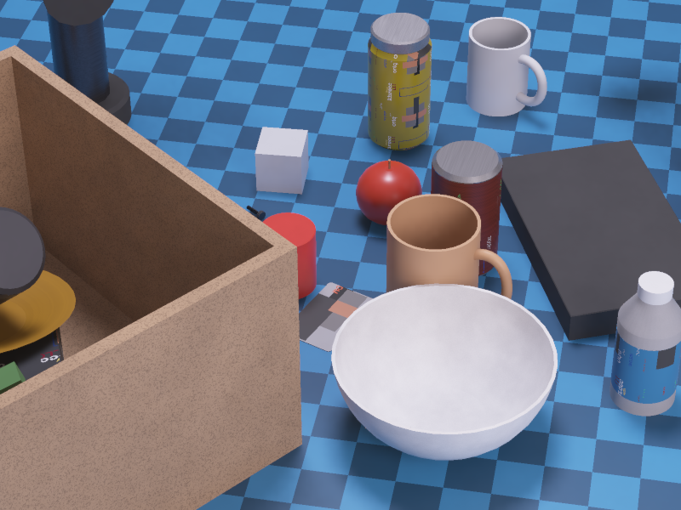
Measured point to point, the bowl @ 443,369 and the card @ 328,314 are 14 centimetres apart.
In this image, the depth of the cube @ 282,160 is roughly 194 centimetres.
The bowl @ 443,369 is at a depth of 174 centimetres.
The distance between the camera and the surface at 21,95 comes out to 178 centimetres.
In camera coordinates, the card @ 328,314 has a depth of 182 centimetres.
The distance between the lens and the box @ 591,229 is 187 centimetres.
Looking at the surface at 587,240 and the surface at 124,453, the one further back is the surface at 587,240.
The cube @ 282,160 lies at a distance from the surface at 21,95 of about 29 centimetres.
